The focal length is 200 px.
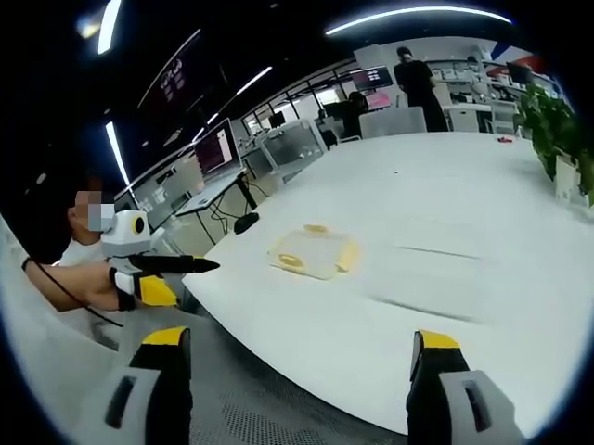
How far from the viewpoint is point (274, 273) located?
390mm

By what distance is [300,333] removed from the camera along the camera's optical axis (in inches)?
10.07

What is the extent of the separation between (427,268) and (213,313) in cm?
40.6

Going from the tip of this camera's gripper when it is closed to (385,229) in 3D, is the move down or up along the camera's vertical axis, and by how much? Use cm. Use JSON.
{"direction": "up", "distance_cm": 6.7}

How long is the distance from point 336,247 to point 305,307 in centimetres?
13.3

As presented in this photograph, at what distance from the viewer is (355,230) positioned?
389mm

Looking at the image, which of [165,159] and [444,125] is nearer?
[444,125]

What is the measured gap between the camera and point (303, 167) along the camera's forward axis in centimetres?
140.0

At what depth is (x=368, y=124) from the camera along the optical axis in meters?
1.05

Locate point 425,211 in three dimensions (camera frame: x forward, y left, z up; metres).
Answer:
(0.333, -0.258, 0.049)

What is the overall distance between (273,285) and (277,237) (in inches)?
6.45

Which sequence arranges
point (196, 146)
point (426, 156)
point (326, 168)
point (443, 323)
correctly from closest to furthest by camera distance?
point (443, 323) → point (426, 156) → point (326, 168) → point (196, 146)

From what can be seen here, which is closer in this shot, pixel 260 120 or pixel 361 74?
pixel 361 74

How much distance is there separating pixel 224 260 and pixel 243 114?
215.89 inches

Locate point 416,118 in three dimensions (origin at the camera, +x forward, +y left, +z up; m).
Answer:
(0.814, -0.675, 0.673)

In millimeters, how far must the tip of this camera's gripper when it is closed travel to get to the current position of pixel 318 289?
186

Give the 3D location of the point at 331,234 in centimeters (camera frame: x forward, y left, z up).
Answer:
(40.9, -7.1, 0.3)

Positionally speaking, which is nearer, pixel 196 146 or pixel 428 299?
pixel 428 299

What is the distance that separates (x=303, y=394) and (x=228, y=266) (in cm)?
37.9

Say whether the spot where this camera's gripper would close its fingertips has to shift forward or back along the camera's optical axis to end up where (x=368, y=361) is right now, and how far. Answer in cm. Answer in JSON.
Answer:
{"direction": "forward", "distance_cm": 5.6}

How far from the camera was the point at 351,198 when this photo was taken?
1.646 feet

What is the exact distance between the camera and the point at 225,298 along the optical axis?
393 mm

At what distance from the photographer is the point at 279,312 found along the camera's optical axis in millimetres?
302

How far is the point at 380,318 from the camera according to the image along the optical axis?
22.2 cm

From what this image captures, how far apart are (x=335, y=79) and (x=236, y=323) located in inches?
182.42

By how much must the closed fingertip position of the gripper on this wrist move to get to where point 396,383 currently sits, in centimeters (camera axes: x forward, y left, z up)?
(1.7, -9.5, -10.4)

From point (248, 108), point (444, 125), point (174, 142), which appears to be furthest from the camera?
point (248, 108)
